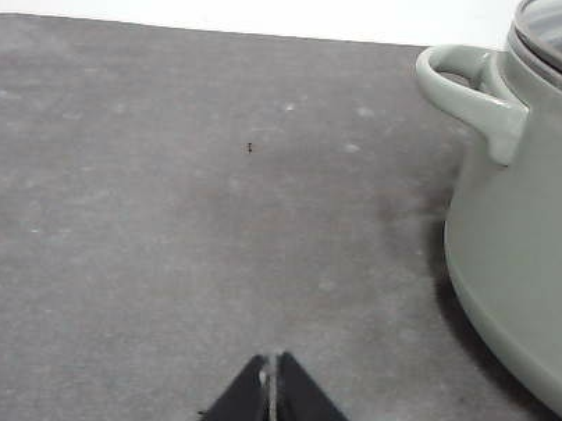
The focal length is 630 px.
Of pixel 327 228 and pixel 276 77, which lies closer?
pixel 327 228

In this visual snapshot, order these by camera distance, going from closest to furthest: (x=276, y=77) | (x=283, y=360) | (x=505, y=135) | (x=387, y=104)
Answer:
(x=283, y=360)
(x=505, y=135)
(x=387, y=104)
(x=276, y=77)

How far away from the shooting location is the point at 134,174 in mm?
424

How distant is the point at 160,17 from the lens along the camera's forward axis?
71.6cm

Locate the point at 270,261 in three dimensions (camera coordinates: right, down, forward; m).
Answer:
(-0.006, 0.029, 0.351)

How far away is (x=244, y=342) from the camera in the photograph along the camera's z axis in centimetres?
29.5

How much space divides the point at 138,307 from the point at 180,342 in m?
0.033

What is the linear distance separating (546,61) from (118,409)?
21.5cm

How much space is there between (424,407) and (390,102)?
0.353 metres

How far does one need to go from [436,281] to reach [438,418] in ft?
0.318

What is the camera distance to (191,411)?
0.850ft

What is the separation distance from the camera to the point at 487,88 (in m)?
0.267

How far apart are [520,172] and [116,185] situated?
0.851 ft

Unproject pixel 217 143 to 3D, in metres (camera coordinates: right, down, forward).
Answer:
(-0.047, -0.050, 0.473)

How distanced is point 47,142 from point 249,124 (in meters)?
0.153

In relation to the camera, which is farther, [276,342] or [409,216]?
[409,216]

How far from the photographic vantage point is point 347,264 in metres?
0.354

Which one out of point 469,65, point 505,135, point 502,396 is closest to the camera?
point 505,135

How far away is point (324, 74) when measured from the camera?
620 mm

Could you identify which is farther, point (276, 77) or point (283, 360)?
point (276, 77)

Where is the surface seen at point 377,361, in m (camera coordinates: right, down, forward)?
(0.045, 0.070, 0.290)

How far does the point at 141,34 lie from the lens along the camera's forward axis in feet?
2.251

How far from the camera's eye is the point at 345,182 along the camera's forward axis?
435mm
